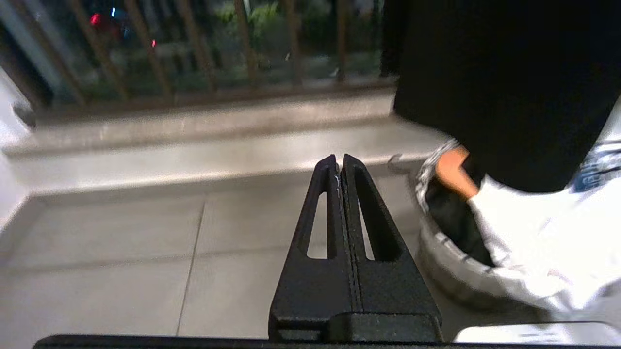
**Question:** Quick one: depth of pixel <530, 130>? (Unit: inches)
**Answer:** 12.5 in

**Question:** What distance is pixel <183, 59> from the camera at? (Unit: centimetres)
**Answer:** 86.7 cm

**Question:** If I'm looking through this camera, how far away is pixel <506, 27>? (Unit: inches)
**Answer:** 11.2 in

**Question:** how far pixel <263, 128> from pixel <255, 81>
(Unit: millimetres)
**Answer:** 142 mm

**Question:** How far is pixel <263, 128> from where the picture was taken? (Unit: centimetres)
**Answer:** 89.0 cm

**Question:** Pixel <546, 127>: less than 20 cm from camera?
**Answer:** no

